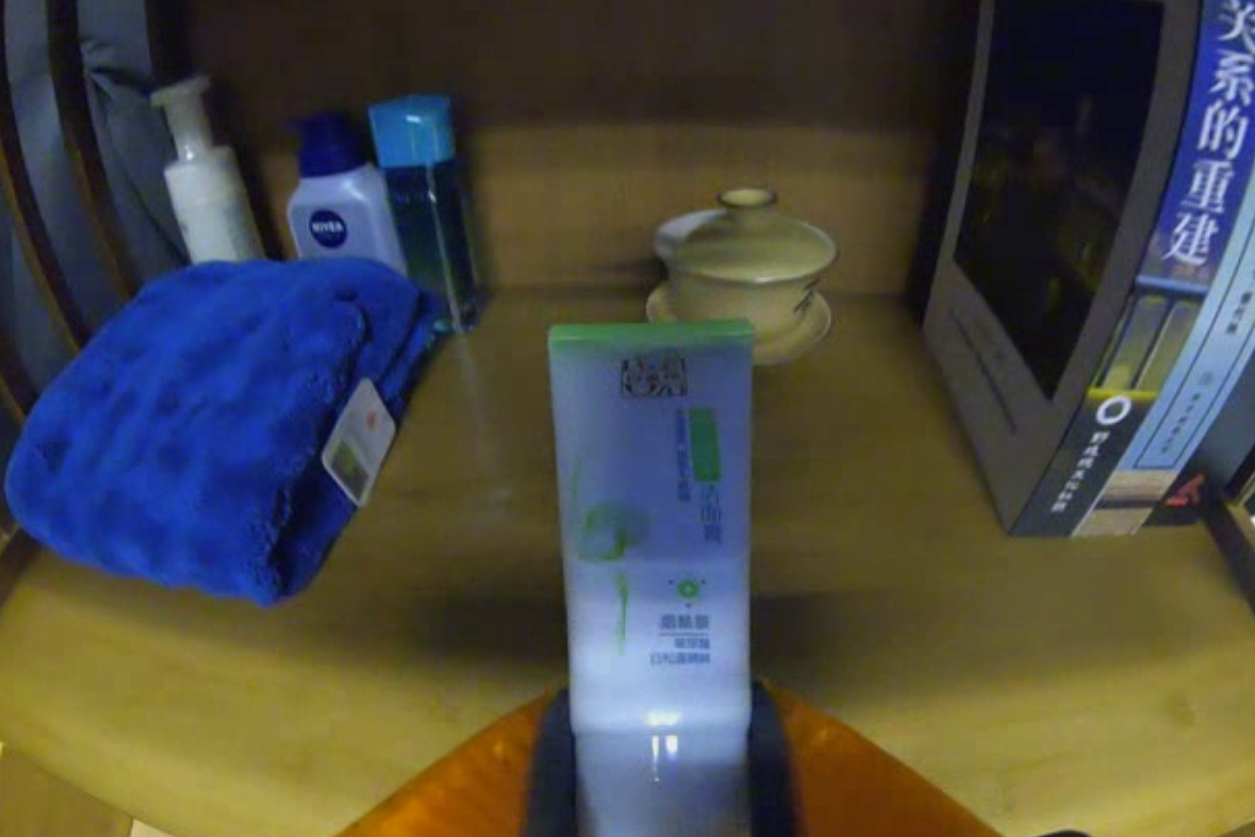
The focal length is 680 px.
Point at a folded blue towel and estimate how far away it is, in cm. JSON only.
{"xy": [210, 417], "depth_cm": 21.3}
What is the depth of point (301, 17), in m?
0.27
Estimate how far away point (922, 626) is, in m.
0.20
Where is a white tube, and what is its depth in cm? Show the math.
Position in the image: (649, 552)
Edge pixels: (566, 585), (746, 585)
Size in pixels = 746 - 566 = 180 px
Real size ≈ 3.3 cm
Depth = focal length * real size / size in pixels = 680 * 3.3 / 180 = 12.5 cm
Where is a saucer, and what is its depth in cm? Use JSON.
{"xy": [802, 338], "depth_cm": 31.5}
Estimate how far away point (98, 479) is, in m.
0.19
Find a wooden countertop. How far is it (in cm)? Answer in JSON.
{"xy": [976, 637], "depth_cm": 20.0}
